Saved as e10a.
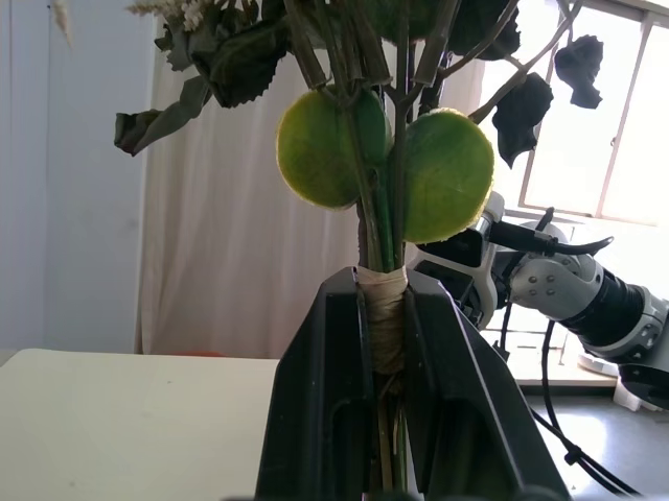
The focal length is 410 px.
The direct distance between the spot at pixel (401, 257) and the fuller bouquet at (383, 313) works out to 0.012 m.
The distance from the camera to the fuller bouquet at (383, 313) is 0.084 m.
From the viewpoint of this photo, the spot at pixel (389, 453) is 0.082 m away.
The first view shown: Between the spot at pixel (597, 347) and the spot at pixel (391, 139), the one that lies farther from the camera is the spot at pixel (597, 347).
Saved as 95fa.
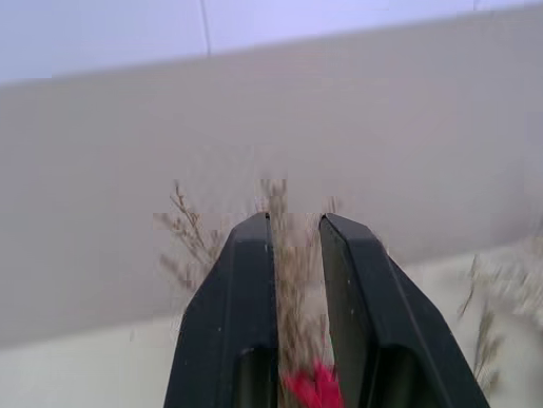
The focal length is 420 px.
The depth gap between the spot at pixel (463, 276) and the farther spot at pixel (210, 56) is 0.289 m.
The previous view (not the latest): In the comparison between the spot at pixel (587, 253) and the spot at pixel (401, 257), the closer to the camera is the spot at pixel (401, 257).
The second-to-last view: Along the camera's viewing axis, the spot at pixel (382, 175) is 0.082 m out.
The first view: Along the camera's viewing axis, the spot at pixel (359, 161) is 0.081 m out.
